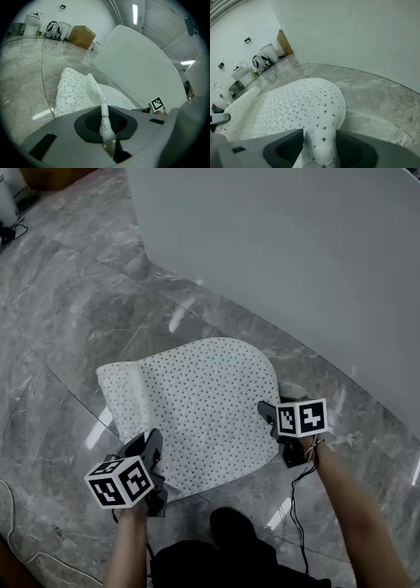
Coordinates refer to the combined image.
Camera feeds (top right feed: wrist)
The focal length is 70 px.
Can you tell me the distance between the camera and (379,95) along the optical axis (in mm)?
112

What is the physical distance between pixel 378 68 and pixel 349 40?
110 millimetres

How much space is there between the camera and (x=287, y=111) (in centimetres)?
16.5

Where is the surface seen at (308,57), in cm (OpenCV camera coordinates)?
(-4.0, -15.9, 41.3)

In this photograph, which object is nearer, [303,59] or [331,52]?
[331,52]

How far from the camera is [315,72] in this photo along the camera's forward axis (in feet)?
0.973

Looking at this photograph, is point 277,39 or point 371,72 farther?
point 277,39

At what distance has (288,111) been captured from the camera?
162mm

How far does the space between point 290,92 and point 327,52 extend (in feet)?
0.682

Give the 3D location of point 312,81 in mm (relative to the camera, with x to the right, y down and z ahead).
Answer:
(-8, -8, 230)

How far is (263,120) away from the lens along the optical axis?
0.553 ft

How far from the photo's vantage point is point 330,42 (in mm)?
233

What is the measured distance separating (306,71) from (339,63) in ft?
0.507

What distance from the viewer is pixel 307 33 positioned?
0.959 ft

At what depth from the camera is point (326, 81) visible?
8.07 inches

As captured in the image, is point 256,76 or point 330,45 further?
point 256,76

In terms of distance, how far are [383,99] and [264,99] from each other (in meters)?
0.393

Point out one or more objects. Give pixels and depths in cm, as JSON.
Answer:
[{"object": "mat", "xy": [291, 103], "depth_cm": 18.3}]
